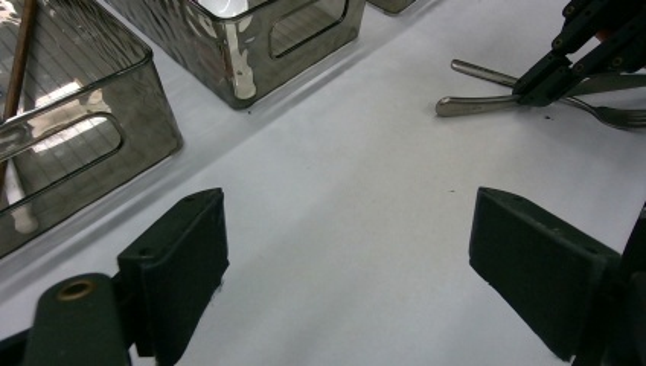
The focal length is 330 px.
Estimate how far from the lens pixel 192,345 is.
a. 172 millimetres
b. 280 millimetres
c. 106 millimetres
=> a
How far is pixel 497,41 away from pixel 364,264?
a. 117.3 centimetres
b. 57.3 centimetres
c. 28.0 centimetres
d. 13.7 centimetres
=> c
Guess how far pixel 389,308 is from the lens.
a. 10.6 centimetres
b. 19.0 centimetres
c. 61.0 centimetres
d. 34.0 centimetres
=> b
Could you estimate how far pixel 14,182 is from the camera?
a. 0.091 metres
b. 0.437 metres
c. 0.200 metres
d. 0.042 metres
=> c
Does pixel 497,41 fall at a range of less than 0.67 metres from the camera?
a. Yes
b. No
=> a
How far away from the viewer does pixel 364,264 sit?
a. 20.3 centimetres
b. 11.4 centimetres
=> a
